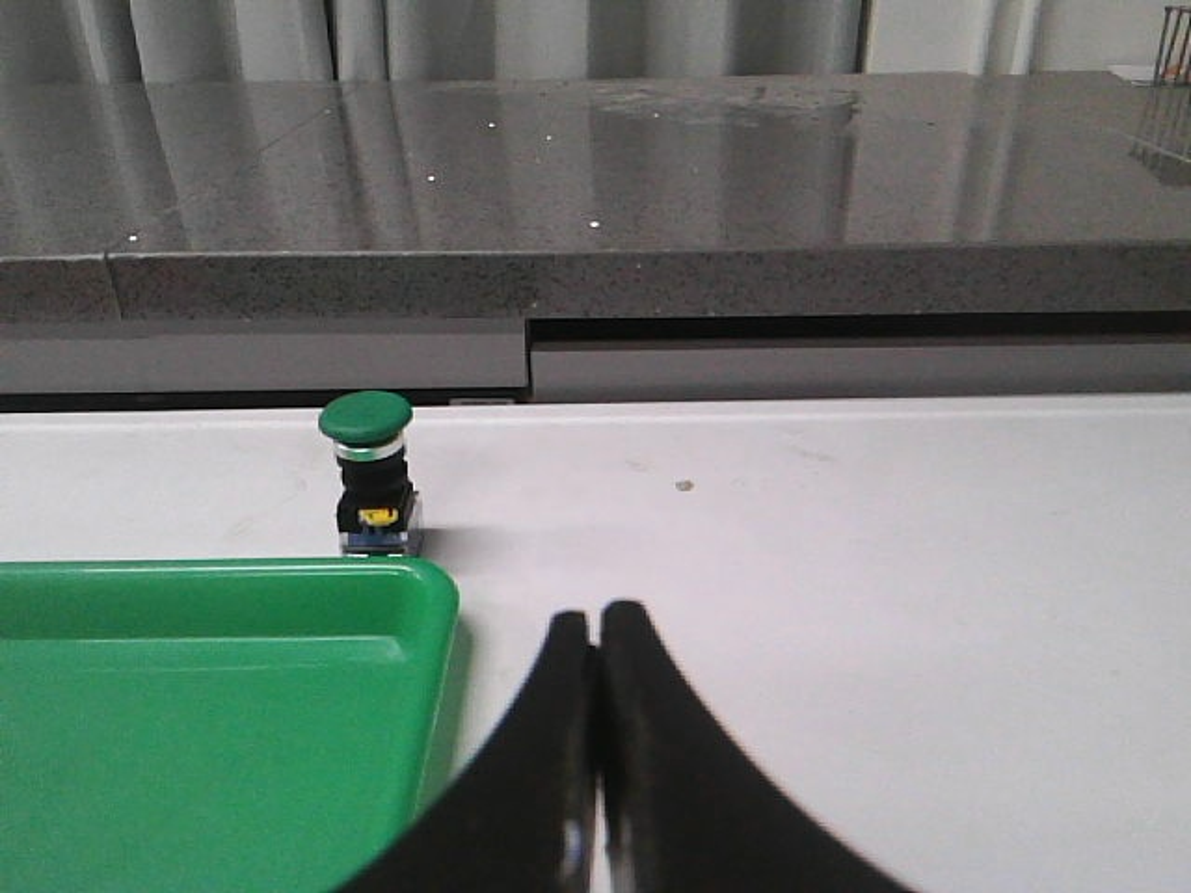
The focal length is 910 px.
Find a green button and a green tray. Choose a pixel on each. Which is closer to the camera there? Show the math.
Green button: at (365, 417), depth ≈ 38.5 cm
Green tray: at (216, 724), depth ≈ 33.8 cm
Compare the depths: 33.8 < 38.5
Closer: green tray
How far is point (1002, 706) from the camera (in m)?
0.343
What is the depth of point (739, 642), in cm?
37.3
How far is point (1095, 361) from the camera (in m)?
0.559
